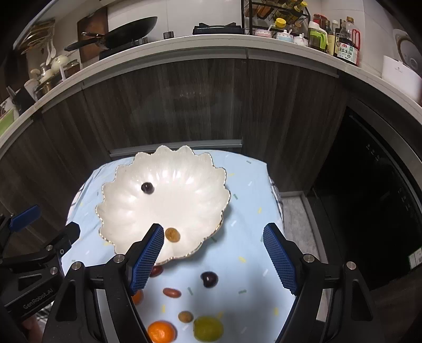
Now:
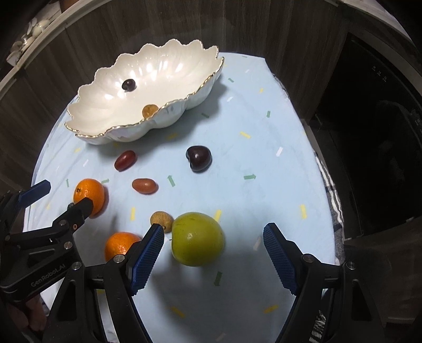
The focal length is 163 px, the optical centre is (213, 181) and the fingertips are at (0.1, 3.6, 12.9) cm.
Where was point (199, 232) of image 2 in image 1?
[209, 328]
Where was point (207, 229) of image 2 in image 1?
[214, 327]
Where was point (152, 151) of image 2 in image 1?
[175, 266]
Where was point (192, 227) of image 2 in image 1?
[205, 327]
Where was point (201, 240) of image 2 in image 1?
[210, 332]
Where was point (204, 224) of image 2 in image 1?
[212, 324]
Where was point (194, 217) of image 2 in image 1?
[206, 321]
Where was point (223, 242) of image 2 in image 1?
[224, 329]
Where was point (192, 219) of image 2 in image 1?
[205, 323]
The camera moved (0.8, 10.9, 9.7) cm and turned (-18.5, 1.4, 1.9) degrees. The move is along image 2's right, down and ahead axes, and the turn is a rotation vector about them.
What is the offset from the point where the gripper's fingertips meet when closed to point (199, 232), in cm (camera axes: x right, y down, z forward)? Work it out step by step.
In image 1: (209, 328)
Lens distortion: too large to triangulate
Estimated depth ≈ 12.1 cm
Right of the camera = (x - centre x) × depth / focal length = (199 - 213) × 12.1 / 163 = -1.0 cm
Down from the camera = (y - centre y) × depth / focal length = (232 - 181) × 12.1 / 163 = 3.8 cm
Offset = (right, down, depth) - fingertips = (-1.0, 3.8, 12.1) - (0.1, 3.6, 12.9) = (-1.1, 0.2, -0.8) cm
Between the fingers? yes
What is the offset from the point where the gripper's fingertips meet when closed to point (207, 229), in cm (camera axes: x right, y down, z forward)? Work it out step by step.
In image 1: (214, 327)
Lens distortion: too large to triangulate
Estimated depth ≈ 12.4 cm
Right of the camera = (x - centre x) × depth / focal length = (207 - 213) × 12.4 / 163 = -0.5 cm
Down from the camera = (y - centre y) × depth / focal length = (229 - 181) × 12.4 / 163 = 3.7 cm
Offset = (right, down, depth) - fingertips = (-0.5, 3.7, 12.4) - (0.1, 3.6, 12.9) = (-0.6, 0.1, -0.5) cm
Between the fingers? yes
